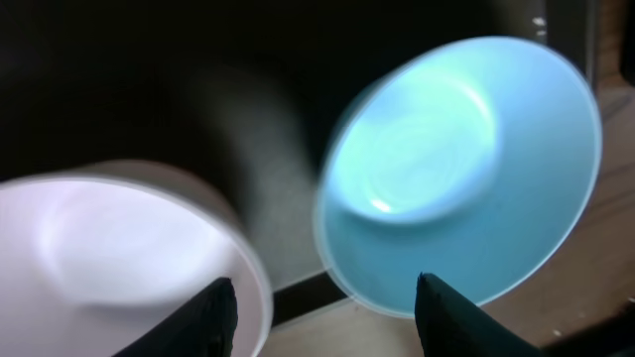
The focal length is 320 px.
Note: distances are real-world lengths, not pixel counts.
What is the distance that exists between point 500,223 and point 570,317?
0.160 metres

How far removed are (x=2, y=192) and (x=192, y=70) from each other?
0.274 ft

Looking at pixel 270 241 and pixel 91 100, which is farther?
pixel 270 241

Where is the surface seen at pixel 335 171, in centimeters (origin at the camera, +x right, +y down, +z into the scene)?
(0.8, -0.4, 15.9)

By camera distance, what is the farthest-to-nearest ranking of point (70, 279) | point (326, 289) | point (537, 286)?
point (537, 286)
point (326, 289)
point (70, 279)

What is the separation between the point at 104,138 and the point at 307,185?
0.092 meters

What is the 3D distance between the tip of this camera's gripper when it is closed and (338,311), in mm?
119

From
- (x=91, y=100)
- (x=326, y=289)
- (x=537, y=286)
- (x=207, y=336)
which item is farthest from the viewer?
(x=537, y=286)

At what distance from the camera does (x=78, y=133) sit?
0.135 meters

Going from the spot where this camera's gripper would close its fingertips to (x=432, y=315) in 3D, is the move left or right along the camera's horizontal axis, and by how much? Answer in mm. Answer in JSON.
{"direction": "right", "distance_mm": 29}

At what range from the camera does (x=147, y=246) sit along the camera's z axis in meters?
0.154

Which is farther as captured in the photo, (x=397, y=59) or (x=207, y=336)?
(x=397, y=59)

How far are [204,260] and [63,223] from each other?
0.205 ft

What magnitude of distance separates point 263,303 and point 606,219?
0.762 ft

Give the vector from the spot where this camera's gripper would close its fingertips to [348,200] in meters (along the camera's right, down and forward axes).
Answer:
(0.016, -0.023, 0.070)

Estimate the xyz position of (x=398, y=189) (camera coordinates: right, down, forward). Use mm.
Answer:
(41, 5, 169)

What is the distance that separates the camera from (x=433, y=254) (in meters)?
0.164

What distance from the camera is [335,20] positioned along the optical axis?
0.135 m

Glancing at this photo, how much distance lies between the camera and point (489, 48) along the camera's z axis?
0.138 metres

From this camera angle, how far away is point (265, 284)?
0.510ft

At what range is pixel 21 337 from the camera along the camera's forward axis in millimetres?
135

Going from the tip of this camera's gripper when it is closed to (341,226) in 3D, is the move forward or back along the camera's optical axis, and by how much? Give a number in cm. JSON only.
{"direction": "forward", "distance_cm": 6.4}

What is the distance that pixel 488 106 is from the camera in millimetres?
156

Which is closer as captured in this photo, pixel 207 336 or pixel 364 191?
pixel 207 336

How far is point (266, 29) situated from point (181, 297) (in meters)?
0.139

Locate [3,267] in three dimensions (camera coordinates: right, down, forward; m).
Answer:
(-0.129, 0.036, 0.131)

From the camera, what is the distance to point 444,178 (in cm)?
17.0
